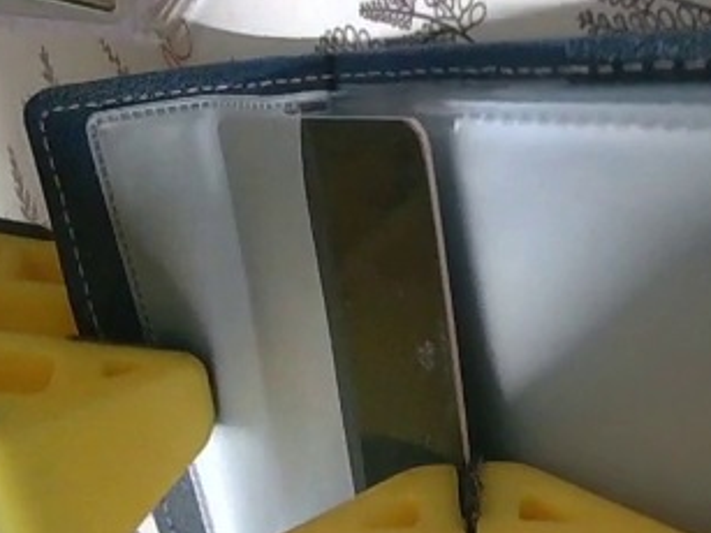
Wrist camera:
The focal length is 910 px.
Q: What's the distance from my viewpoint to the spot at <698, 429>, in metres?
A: 0.074
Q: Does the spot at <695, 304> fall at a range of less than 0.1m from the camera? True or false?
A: True
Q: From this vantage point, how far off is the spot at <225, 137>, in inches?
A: 5.0
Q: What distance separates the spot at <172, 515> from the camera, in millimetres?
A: 176
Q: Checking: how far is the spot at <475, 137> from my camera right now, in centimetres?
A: 8.7
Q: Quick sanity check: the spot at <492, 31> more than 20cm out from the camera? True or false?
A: False
